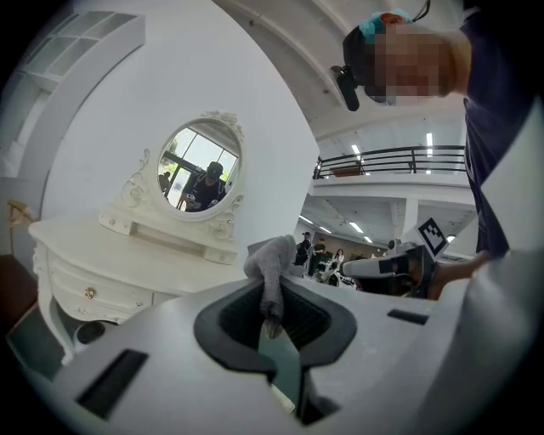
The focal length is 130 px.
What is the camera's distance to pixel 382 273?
14.1cm

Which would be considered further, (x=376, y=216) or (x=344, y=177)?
(x=376, y=216)

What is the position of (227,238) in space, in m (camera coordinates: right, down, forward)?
(-0.275, 0.142, 0.779)

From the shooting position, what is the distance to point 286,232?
1.11m

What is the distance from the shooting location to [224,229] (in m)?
0.77

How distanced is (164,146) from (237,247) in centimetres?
74.8

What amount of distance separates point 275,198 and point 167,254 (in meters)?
0.79

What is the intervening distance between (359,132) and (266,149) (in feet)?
16.27

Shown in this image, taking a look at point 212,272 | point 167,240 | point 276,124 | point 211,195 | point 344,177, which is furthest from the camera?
point 344,177

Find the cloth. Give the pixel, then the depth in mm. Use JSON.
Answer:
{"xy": [274, 261], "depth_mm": 100}

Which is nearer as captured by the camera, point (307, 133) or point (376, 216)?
point (307, 133)

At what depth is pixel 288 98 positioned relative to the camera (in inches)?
36.81

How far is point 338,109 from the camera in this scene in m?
3.54

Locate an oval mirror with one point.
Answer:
[199, 171]

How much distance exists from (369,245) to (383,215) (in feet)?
9.46

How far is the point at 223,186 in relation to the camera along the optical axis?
75.4cm

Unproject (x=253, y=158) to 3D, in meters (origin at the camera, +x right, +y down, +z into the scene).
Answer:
(-0.118, -0.391, 0.824)

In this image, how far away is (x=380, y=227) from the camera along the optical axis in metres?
4.03

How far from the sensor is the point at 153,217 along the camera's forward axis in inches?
20.60
